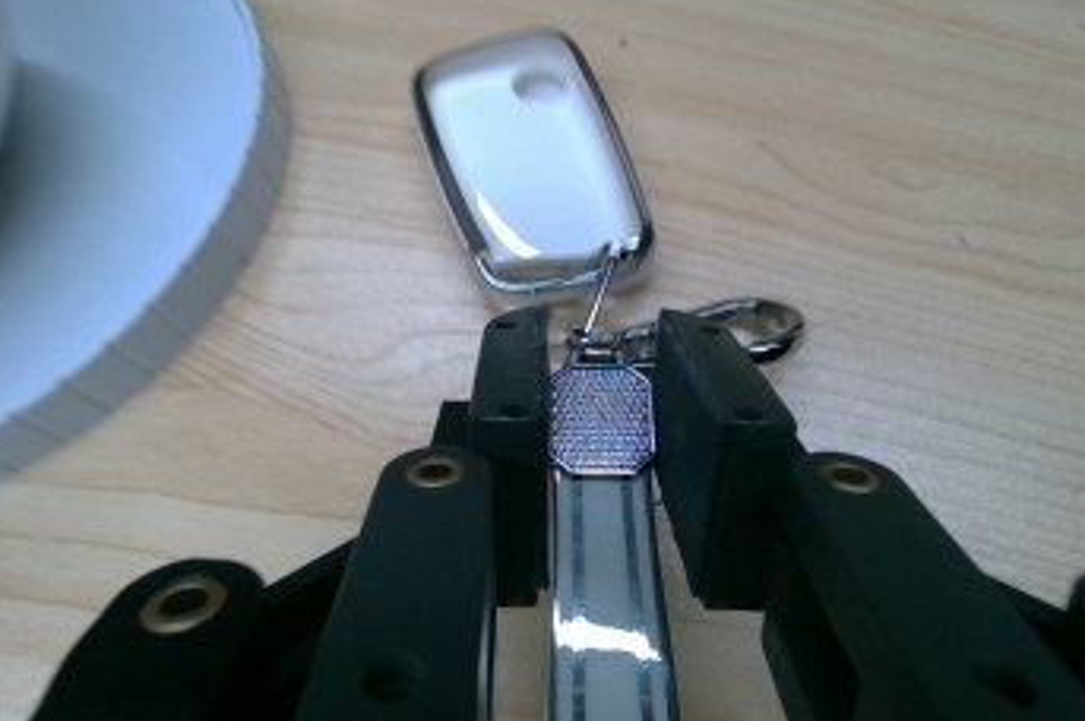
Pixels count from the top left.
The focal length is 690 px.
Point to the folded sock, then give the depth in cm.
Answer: I don't see any folded sock in this image.
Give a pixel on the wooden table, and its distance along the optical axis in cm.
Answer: x=985, y=156, 16 cm
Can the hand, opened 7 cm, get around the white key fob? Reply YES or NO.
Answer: YES.
